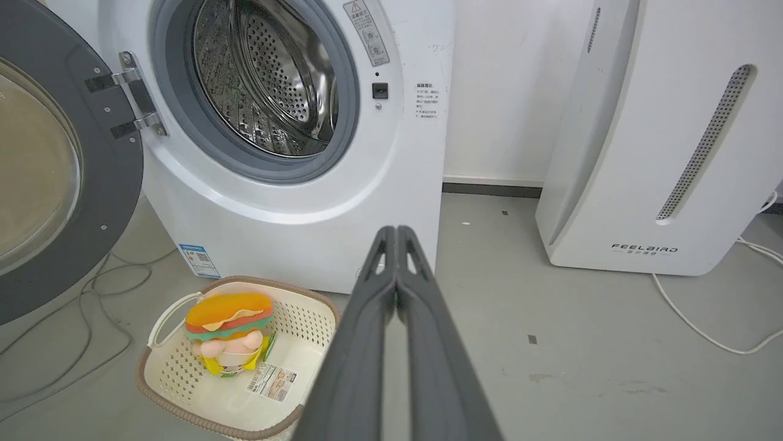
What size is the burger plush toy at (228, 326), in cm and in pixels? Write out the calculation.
True span ≈ 15.2 cm
Endpoints: (228, 294), (230, 375)
Apparent span = √((230 - 228)² + (375 - 294)²) = 81 px
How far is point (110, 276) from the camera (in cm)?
81.9
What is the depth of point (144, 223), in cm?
101.5
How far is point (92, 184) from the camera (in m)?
0.445
